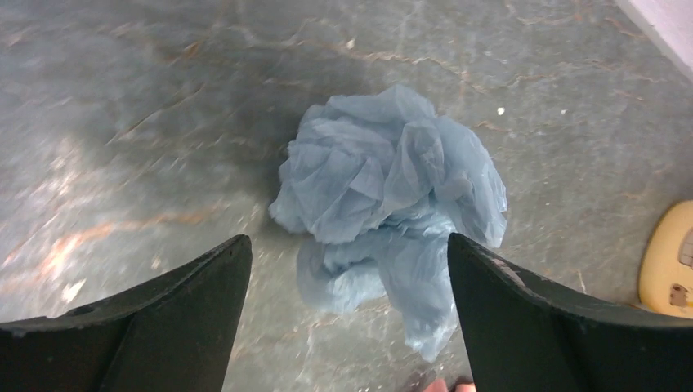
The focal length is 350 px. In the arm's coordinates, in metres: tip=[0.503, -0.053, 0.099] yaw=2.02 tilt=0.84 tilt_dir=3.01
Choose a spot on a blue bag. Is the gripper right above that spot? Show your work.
Blue bag: at (384, 188)
Spot straight below the gripper: (316, 224)
Error right in the picture ≈ 0.024 m
Error up in the picture ≈ 0.020 m
Picture right, in the arm's axes = (cos(yaw), sin(yaw)) = (cos(2.02), sin(2.02)) = (-0.434, 0.901)
Picture up, in the arm's axes = (-sin(yaw), cos(yaw)) = (-0.901, -0.434)
Move = error right × picture right + error up × picture up = 0.024 × (-0.434, 0.901) + 0.020 × (-0.901, -0.434) = (-0.028, 0.013) m
Goal = tip + move = (0.503, -0.053) + (-0.028, 0.013) = (0.475, -0.040) m
Distance to move = √((-0.028)² + 0.013²) = 0.031 m
Lined up (within 0.02 m)? 0.031 ≥ 0.02, so no
